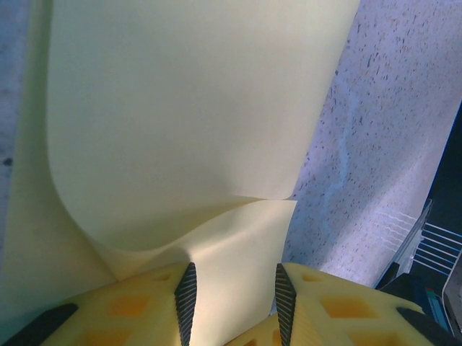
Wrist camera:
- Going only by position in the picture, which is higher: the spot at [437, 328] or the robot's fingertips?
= the robot's fingertips
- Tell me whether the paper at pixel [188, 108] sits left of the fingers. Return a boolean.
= true
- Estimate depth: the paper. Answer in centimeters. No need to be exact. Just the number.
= 7
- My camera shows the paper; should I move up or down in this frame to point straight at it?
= up
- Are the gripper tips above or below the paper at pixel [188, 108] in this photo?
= below
